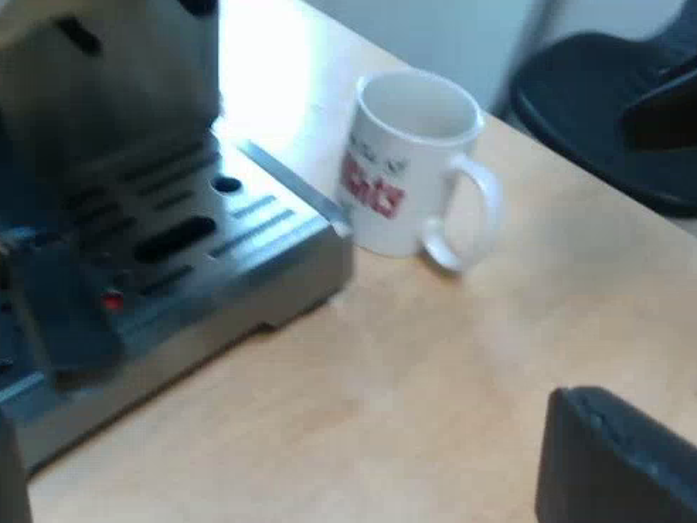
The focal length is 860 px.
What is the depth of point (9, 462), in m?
0.111
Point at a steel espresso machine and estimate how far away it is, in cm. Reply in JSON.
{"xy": [34, 238], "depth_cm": 24.9}
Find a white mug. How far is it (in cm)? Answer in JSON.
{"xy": [418, 122], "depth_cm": 58.5}
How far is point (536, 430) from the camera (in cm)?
48.4
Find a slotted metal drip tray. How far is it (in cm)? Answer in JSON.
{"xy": [189, 228], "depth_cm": 47.8}
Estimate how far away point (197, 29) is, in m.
0.496
